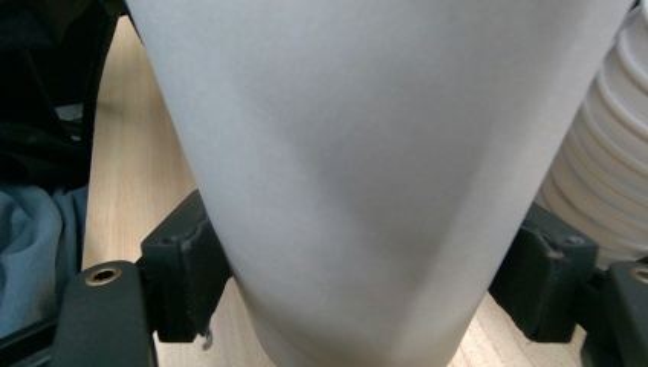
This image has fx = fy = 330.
how far is the spot at pixel [616, 190] from the spot at pixel [57, 295] in real life
(in centimetres) No need to be exact. Just the number. 31
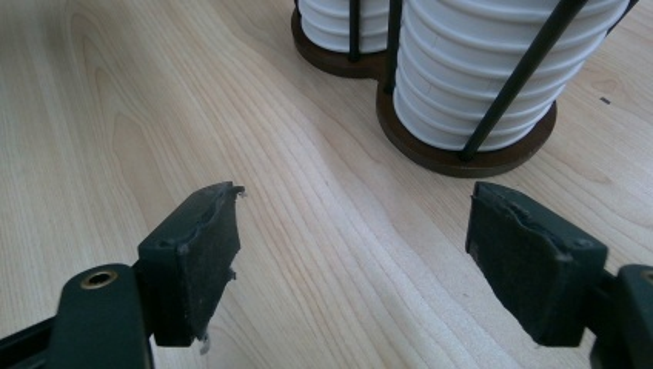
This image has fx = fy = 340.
how far is the spot at pixel [62, 142] from the spot at pixel [393, 100] in real life
(in centimetres) No need to be exact. Just the number. 23
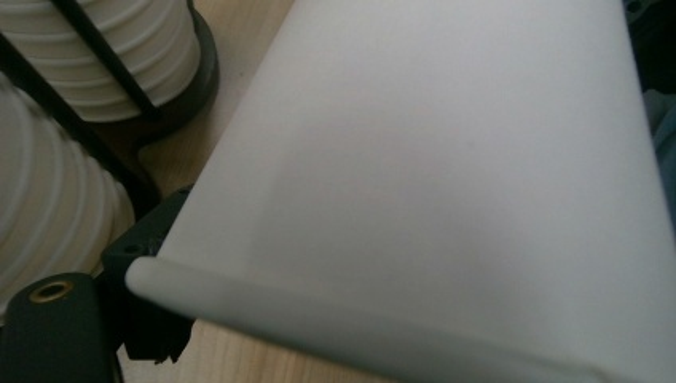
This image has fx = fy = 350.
how far is the spot at pixel [104, 56] from the spot at pixel [82, 251] in real life
(in centimetres) No need to be exact. Just the number. 7
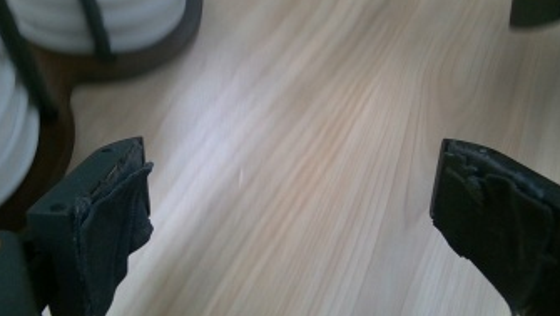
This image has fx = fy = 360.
how far is the spot at pixel [542, 159] from the spot at pixel [234, 24] in real life
(in centimetres) No need to be exact. Just the number. 22
